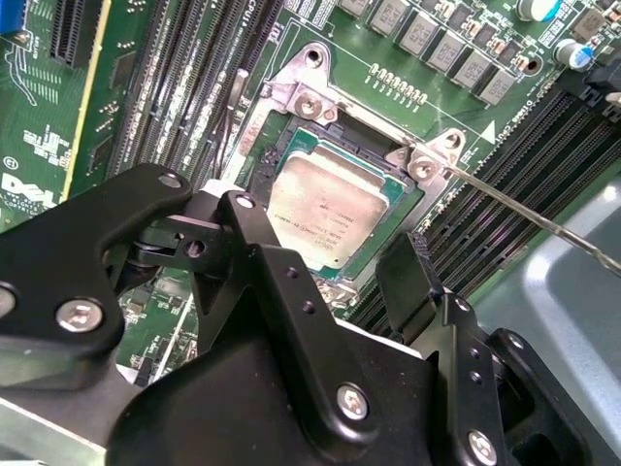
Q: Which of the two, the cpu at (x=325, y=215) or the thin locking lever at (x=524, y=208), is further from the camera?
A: cpu
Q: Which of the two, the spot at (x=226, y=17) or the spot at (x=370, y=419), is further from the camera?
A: spot at (x=226, y=17)
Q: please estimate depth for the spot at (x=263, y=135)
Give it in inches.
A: 5.3
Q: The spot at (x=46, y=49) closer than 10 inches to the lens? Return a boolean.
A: True
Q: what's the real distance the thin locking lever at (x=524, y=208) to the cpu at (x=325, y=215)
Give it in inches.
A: 2.7
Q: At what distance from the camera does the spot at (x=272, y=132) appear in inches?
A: 5.3
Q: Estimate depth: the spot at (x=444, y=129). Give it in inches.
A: 5.2
